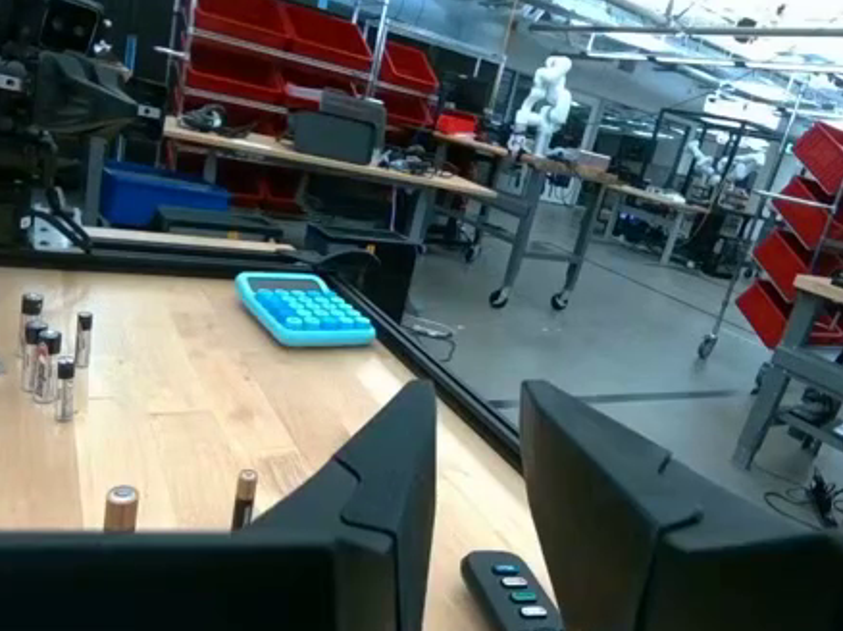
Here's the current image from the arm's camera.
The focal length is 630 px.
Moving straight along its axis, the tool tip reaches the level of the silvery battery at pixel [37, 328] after 29.0 cm.
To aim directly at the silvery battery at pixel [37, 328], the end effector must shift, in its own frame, down.
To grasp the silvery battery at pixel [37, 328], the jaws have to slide left.
